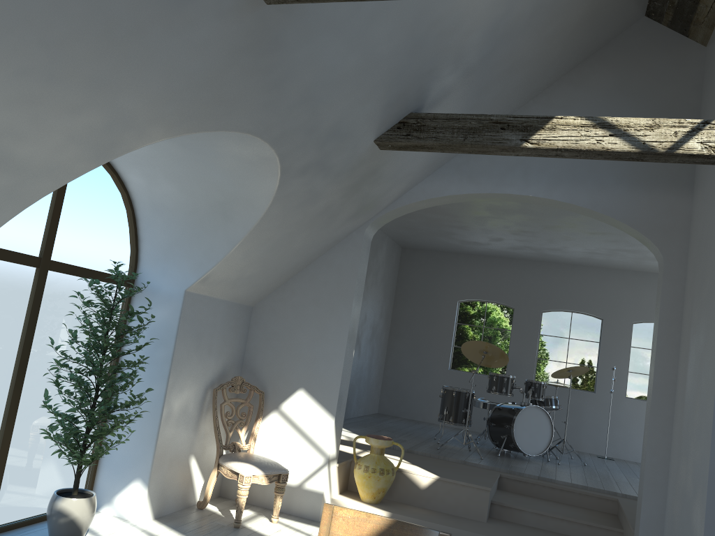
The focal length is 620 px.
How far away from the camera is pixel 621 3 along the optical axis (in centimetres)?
493

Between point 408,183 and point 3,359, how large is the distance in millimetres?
3475

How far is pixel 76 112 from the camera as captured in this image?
2834 mm

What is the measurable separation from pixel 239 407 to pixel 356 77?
3.24m

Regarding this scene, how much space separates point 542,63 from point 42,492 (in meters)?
5.05

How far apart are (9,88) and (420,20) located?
7.40ft

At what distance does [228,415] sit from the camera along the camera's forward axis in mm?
5545

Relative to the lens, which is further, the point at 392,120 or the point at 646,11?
the point at 646,11

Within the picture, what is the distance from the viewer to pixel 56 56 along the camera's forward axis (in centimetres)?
253

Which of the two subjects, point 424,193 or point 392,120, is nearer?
point 392,120

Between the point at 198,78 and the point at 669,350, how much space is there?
4.05m

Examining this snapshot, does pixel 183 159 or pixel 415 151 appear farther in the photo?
pixel 415 151

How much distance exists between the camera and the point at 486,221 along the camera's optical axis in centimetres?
811

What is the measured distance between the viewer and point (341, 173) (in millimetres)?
4748

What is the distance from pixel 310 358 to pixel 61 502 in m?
2.39

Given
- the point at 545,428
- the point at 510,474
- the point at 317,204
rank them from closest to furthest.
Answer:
1. the point at 317,204
2. the point at 510,474
3. the point at 545,428

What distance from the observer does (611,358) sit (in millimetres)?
9757

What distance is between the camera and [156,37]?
2726 millimetres

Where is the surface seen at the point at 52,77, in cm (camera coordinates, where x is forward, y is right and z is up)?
(260, -128, 80)

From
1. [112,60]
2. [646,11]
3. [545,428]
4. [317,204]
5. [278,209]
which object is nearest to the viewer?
[112,60]

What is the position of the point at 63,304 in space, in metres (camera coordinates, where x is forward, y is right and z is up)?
(4.47, -2.12, -0.26)

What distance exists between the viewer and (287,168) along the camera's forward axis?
4255 millimetres

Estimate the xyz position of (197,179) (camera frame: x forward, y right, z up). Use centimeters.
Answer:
(459, -119, 65)
